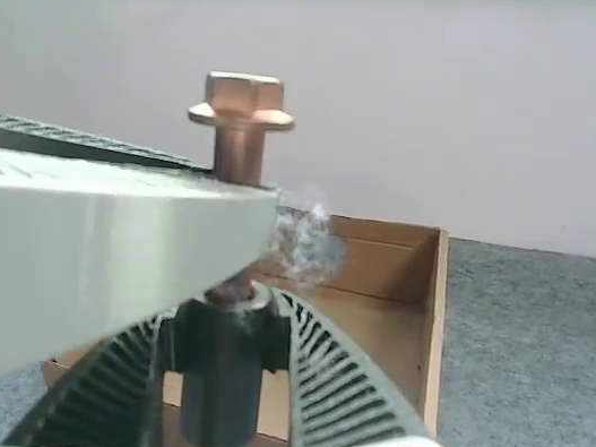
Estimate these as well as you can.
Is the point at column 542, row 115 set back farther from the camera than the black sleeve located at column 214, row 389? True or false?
True.
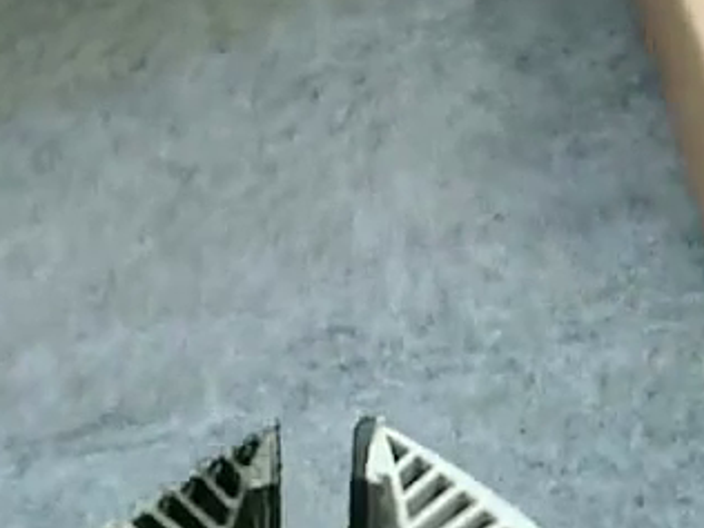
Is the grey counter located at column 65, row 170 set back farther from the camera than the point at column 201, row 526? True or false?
True.
